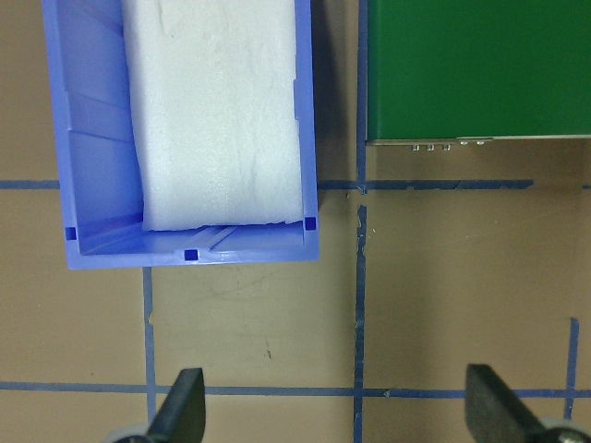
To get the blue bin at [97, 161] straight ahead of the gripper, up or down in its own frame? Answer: up
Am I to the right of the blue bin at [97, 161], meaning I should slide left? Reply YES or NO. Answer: YES.
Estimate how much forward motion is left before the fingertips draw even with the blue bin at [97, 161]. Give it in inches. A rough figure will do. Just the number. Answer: 8
